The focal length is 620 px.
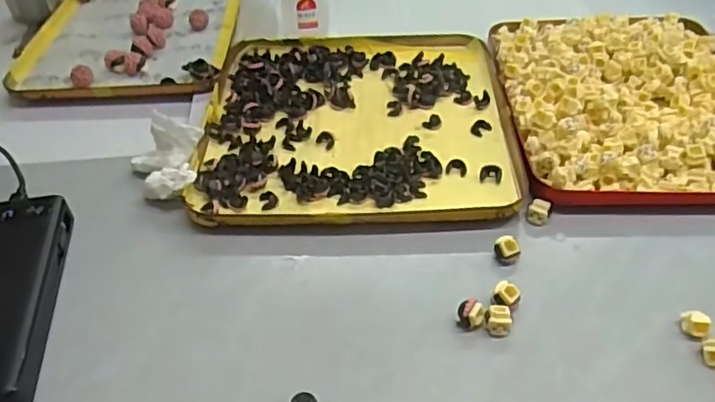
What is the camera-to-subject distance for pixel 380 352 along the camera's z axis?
0.35 m

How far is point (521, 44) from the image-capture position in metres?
0.56

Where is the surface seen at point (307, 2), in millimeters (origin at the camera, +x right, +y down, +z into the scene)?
(-49, -191, 594)

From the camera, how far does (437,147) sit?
48.2cm

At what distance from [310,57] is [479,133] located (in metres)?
0.18

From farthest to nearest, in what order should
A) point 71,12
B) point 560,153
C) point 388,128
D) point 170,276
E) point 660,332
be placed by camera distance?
point 71,12
point 388,128
point 560,153
point 170,276
point 660,332

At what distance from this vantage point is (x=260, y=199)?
44.1 centimetres

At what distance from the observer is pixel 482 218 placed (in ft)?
1.37

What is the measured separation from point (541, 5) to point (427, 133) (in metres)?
0.28

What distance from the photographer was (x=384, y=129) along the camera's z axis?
0.50 meters

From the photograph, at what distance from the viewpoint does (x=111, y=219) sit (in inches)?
17.05

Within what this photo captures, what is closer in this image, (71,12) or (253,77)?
(253,77)

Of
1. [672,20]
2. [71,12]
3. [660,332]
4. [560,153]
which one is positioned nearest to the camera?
[660,332]

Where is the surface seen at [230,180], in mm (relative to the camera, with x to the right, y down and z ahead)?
(-93, -15, 452)

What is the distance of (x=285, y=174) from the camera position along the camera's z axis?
1.501 feet

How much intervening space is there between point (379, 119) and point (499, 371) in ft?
0.80

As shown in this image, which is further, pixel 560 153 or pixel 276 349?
pixel 560 153

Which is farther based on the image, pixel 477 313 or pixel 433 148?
pixel 433 148

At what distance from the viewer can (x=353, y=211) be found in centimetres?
42.9

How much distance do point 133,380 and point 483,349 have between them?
19.9 centimetres

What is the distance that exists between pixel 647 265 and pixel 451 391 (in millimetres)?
158

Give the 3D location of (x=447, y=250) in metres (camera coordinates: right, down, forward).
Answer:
(0.060, 0.033, 0.412)

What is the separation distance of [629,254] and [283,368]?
23.3 cm
